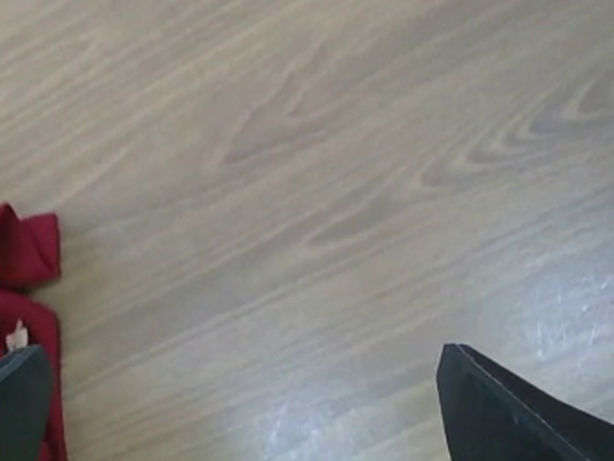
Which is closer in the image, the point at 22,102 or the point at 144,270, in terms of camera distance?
the point at 144,270

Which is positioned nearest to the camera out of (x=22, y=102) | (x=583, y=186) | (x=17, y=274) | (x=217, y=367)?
(x=583, y=186)

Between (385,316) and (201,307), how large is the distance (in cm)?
9.0

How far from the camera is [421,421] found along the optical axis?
0.304 m

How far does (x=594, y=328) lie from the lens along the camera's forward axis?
0.293 meters

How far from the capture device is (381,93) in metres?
0.344

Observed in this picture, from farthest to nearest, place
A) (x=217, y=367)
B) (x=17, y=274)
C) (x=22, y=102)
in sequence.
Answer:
(x=22, y=102) → (x=17, y=274) → (x=217, y=367)

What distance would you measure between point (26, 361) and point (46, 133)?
29.1 cm

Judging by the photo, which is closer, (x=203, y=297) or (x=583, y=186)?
(x=583, y=186)

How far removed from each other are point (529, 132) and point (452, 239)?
0.057 m

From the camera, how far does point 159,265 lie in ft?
1.172

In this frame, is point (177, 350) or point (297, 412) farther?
point (177, 350)

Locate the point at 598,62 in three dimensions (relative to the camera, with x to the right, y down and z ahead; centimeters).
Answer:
(12.5, -7.2, 31.7)

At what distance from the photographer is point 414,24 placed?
13.65 inches

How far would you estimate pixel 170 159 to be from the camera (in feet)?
1.212

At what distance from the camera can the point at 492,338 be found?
303 millimetres

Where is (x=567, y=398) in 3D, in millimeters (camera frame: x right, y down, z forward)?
(105, 68, 290)

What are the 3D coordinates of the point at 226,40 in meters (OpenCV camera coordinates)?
(-0.042, -0.098, 0.376)

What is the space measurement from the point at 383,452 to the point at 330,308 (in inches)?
2.65

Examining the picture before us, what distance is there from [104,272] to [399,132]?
0.540ft

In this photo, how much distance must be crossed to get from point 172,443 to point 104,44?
0.221 meters

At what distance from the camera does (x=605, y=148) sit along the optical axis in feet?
1.011

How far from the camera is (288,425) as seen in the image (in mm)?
319
